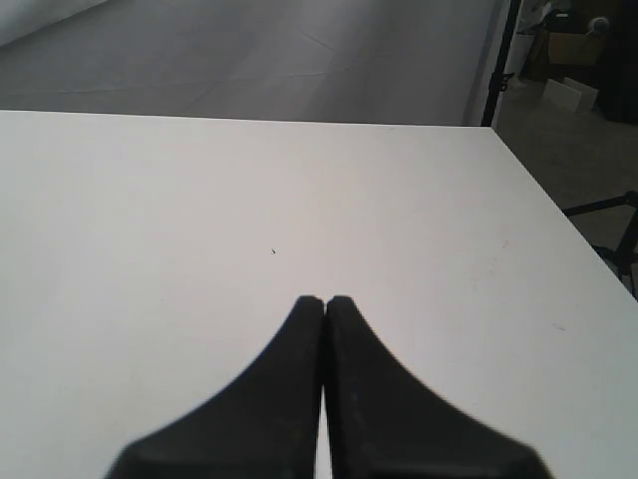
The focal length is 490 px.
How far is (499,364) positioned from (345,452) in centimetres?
31.4

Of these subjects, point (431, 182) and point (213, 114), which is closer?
point (431, 182)

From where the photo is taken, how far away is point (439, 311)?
38.2cm

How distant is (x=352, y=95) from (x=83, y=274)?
900 millimetres

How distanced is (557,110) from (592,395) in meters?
2.853

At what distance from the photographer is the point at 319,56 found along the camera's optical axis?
1140 mm

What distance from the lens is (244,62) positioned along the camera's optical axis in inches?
45.68

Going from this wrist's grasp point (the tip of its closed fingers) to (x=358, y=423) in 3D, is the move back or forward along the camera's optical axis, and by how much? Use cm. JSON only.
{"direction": "back", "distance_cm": 5.7}

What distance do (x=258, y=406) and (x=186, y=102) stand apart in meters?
1.219

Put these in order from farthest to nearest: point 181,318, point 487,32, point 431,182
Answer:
point 487,32, point 431,182, point 181,318

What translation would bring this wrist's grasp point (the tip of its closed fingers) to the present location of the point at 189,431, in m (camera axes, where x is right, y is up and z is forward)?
(-0.017, 0.008, -0.060)

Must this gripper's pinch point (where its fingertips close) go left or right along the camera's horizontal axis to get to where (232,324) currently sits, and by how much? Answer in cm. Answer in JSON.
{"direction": "left", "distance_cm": 6.4}

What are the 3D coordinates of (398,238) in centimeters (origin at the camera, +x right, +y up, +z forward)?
(7.5, -1.7, 46.1)

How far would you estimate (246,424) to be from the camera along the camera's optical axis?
0.063m

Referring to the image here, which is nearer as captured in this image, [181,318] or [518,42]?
[181,318]

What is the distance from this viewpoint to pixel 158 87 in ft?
3.853

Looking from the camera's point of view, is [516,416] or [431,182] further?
[431,182]

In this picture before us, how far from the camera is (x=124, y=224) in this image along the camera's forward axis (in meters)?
0.454

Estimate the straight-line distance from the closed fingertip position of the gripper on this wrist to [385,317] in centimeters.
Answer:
26.2

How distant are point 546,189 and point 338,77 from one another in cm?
126.6

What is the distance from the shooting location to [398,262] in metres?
0.430

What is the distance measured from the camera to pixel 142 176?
1.742 feet

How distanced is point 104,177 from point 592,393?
1.575 feet

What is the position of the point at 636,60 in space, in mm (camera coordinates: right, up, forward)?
(1693, 847, 2635)

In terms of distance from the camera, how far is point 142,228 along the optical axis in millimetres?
450

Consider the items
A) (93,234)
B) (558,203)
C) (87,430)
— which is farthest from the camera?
(558,203)

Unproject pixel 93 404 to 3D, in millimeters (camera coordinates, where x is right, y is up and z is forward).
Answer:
(-135, -111, 297)
